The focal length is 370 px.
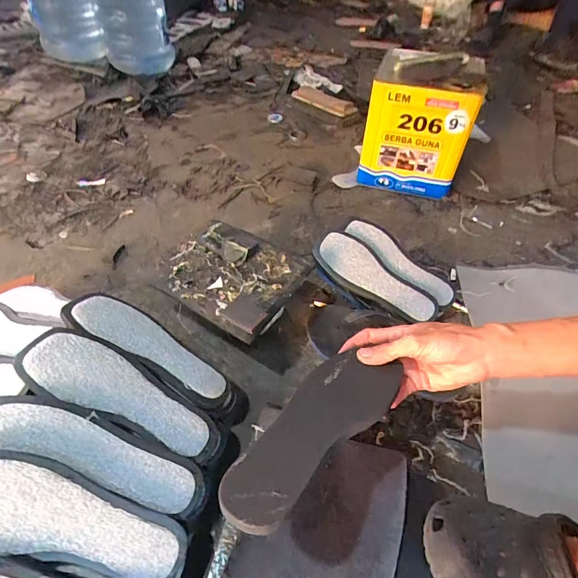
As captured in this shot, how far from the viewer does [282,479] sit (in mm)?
311

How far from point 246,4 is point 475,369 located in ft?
6.16

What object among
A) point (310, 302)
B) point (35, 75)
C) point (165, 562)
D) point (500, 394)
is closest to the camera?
point (165, 562)

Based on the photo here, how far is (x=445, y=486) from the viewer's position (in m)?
0.47

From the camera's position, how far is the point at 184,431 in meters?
0.46

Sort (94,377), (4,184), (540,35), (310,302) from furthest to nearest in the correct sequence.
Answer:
1. (540,35)
2. (4,184)
3. (310,302)
4. (94,377)

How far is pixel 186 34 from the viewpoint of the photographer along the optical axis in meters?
1.42

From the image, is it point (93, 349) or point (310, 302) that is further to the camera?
point (310, 302)

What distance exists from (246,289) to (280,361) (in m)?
0.14

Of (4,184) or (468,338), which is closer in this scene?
(468,338)

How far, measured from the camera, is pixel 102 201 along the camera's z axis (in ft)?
2.94

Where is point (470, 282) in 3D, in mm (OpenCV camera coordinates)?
(362, -13, 739)

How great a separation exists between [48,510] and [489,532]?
0.44m

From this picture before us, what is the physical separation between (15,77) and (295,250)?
48.73 inches

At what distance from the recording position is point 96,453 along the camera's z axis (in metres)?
0.40

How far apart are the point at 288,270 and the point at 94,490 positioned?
380 mm

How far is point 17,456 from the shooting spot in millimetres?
367

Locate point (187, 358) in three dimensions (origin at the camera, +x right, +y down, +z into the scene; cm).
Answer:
(-14.4, 9.8, 52.6)

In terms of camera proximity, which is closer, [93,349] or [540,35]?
[93,349]

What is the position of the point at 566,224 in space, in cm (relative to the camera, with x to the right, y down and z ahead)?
(68.2, -15.9, 91.1)

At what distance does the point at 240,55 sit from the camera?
142.1 cm

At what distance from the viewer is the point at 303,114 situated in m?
1.17

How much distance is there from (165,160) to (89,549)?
880 mm
